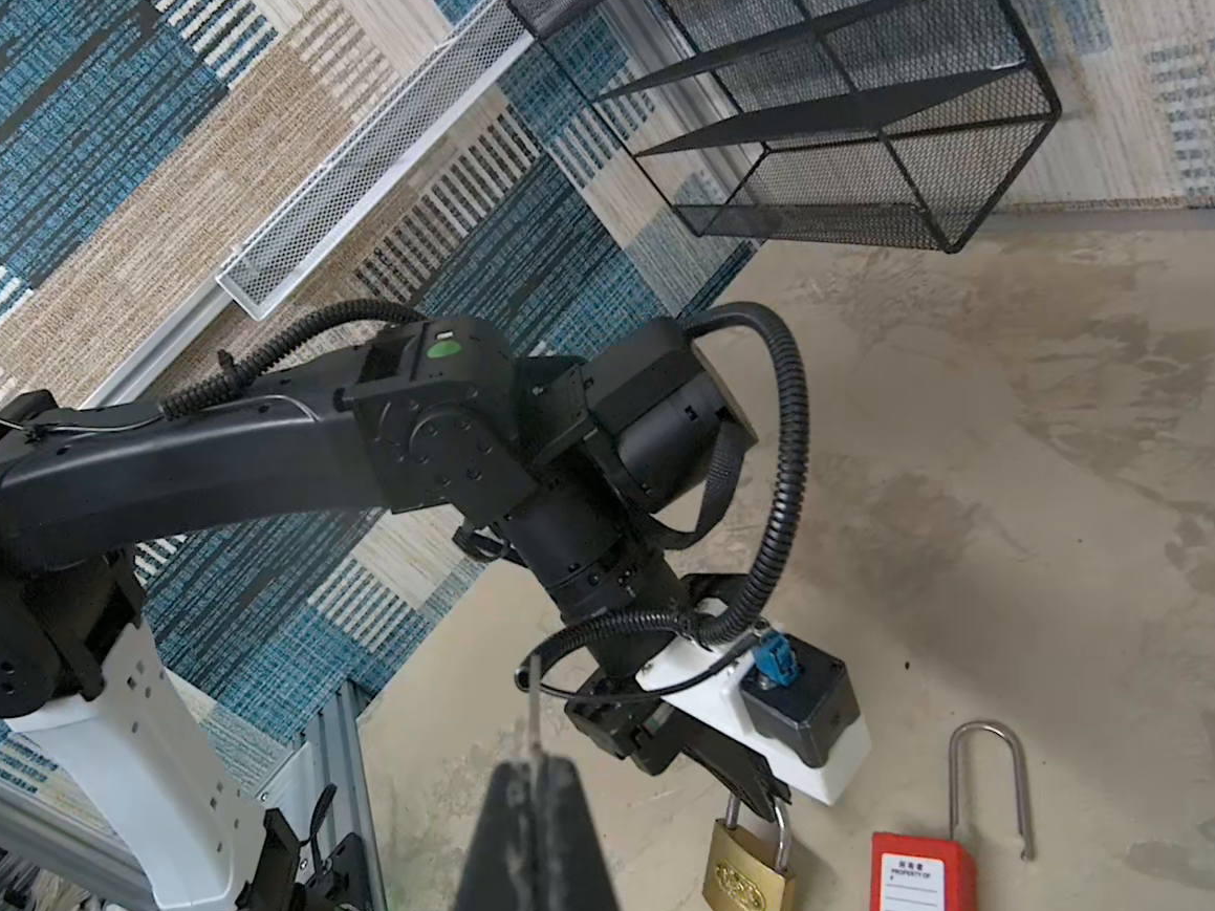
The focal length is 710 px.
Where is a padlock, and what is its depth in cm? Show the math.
Location: (749, 882)
Edges: (705, 872), (794, 883)
Size in pixels = √((794 - 705)² + (883 - 872)²) = 90 px
Real size ≈ 4.6 cm
Distance from the camera = focal length · real size / size in pixels = 710 · 4.6 / 90 = 36.3 cm
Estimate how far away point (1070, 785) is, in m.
0.316
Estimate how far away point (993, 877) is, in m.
0.314
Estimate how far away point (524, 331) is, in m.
0.834
